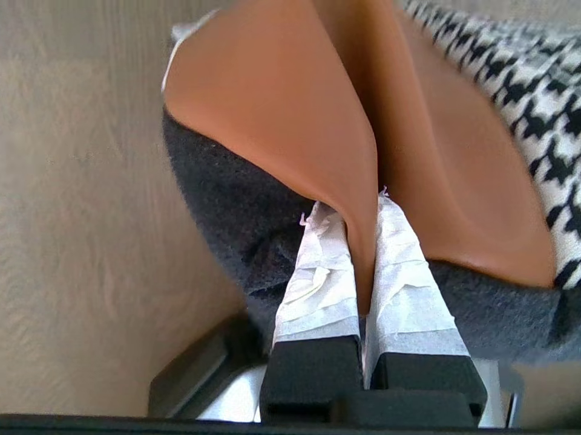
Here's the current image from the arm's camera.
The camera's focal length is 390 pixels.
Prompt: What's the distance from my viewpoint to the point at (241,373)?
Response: It's 0.395m away.

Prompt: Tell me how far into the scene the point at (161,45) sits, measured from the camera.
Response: The depth is 0.504m.

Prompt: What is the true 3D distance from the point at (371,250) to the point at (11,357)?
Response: roughly 0.665m

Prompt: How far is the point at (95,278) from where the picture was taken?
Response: That's 0.589m.

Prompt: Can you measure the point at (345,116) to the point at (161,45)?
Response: It comes to 0.456m.

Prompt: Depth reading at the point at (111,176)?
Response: Close to 0.539m.

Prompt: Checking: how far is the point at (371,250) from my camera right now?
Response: About 0.116m from the camera.

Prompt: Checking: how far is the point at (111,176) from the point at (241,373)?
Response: roughly 0.318m

